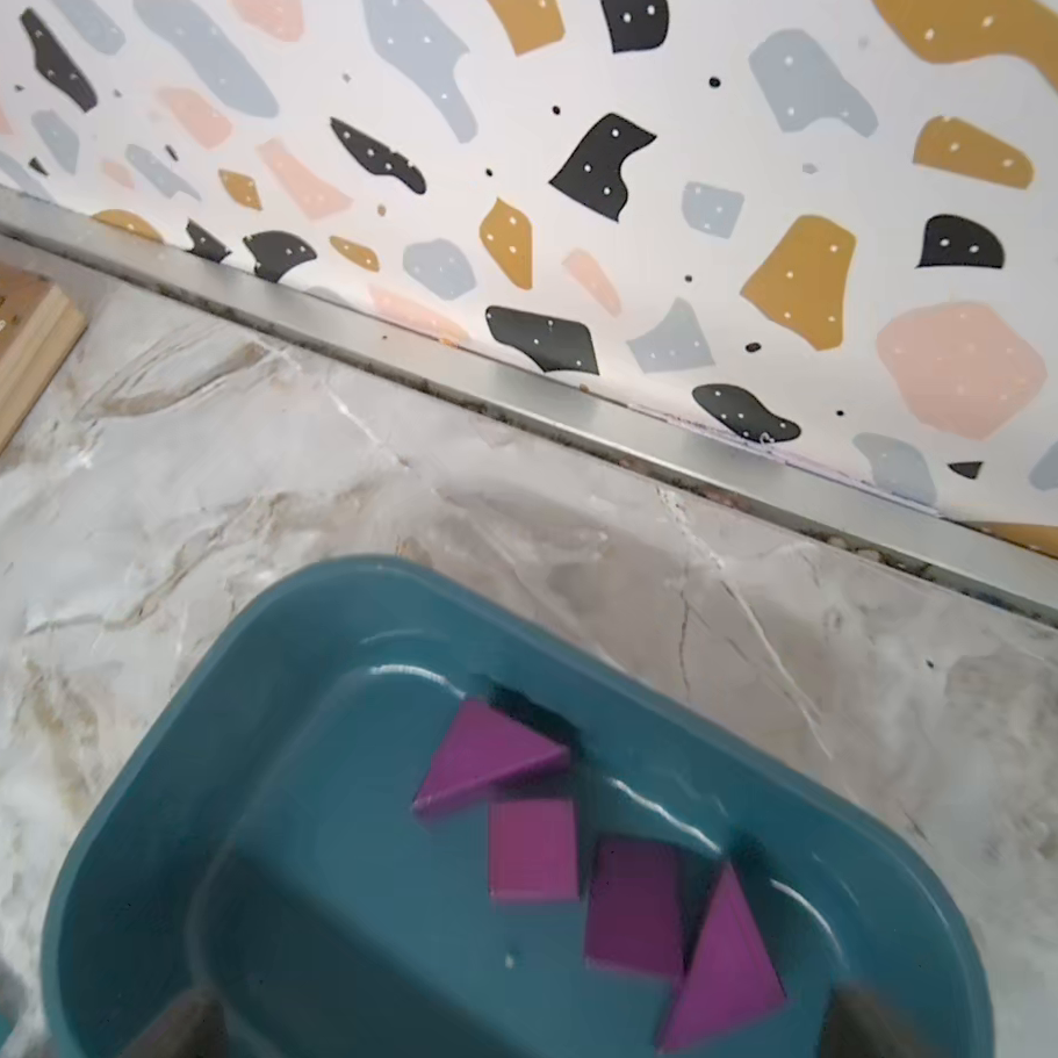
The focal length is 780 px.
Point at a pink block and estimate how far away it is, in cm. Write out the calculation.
Position in the image: (531, 829)
Edge pixels: (489, 852), (576, 849)
Apparent size = √((576 − 489)² + (852 − 849)²) = 87 px
Actual size ≈ 2.8 cm
Depth = focal length × actual size ÷ apparent size = 780 × 2.8 ÷ 87 = 25.1 cm
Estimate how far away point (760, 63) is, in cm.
23.0
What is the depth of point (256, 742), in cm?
28.5
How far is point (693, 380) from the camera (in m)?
0.350
